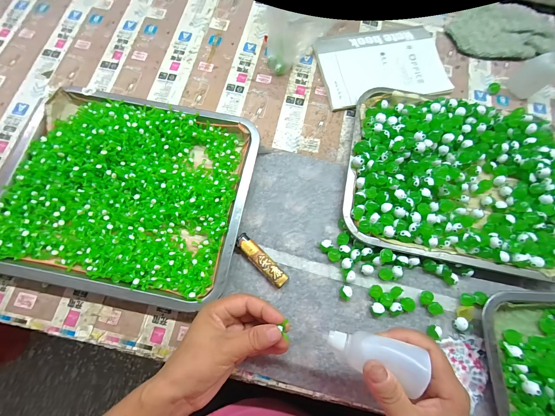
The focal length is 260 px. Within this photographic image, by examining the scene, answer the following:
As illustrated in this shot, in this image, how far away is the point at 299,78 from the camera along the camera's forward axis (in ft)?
1.380

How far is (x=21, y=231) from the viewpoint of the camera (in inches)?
12.62

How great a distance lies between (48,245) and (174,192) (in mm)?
165

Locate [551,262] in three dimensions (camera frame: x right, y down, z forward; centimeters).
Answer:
(34.0, 6.7, 32.7)

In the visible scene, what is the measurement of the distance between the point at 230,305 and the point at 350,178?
219mm

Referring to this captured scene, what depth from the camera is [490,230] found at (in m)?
0.344

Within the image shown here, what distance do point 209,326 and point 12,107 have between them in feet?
1.466

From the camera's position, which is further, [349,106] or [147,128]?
[349,106]

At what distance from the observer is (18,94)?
1.317 feet

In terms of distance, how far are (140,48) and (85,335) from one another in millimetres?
425

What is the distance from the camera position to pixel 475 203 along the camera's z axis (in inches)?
14.51

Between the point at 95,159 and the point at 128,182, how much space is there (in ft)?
0.180

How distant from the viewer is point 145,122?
35.5cm

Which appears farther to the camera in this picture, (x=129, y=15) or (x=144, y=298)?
(x=129, y=15)

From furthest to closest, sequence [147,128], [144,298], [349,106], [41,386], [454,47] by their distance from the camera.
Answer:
[41,386] > [454,47] > [349,106] > [147,128] > [144,298]

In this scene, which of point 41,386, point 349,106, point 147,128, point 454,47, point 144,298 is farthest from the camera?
point 41,386

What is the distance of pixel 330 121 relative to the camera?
0.400m

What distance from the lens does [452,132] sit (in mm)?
362

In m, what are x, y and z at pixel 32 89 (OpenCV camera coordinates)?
(-0.372, -0.179, 0.399)

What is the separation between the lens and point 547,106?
415mm

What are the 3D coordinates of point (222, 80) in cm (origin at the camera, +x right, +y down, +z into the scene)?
(-8.7, -20.1, 41.5)

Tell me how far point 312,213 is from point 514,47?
43.8 centimetres

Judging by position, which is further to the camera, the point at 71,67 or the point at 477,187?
the point at 71,67
